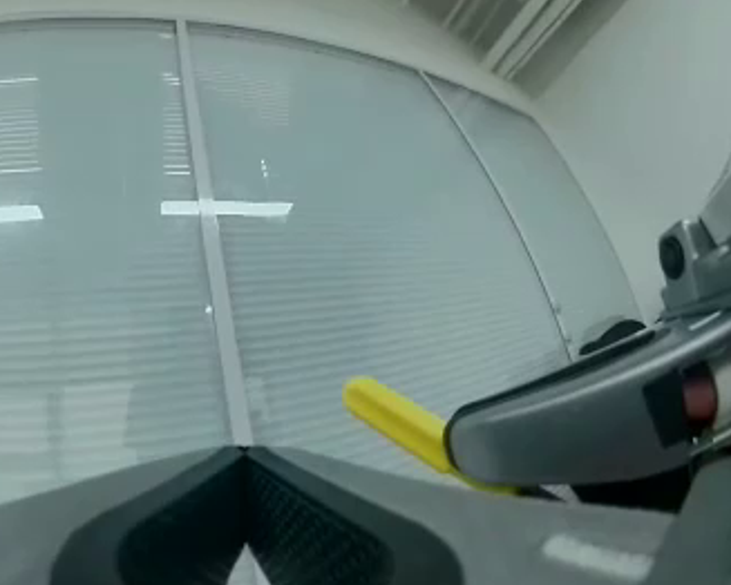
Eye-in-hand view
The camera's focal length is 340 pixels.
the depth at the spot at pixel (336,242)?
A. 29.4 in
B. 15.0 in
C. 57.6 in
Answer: A.
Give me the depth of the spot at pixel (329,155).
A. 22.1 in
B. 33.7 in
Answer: B.
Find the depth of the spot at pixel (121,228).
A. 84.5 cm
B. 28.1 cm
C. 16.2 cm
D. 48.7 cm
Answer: D.
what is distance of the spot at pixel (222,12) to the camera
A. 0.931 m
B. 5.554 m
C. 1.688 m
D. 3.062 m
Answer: A.
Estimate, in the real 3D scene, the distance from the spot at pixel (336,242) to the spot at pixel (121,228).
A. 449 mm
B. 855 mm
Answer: A.
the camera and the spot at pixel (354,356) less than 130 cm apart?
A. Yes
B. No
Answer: A.
